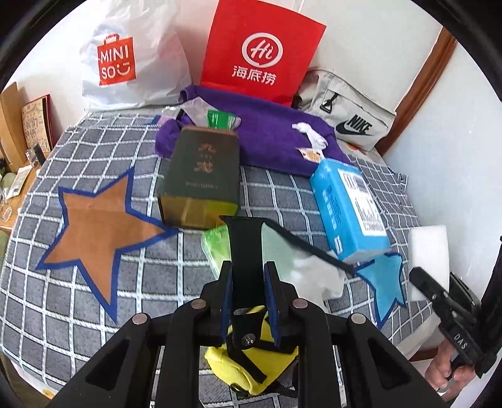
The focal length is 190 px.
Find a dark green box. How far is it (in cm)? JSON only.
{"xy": [200, 179], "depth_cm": 18.1}
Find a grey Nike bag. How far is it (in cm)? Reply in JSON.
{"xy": [348, 115], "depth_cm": 41.1}
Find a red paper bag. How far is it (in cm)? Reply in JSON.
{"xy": [260, 53], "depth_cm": 29.2}
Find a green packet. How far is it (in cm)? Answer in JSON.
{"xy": [215, 247], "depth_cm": 18.6}
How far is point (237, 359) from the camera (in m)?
0.14
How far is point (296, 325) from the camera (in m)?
0.07
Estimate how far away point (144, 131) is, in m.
0.28
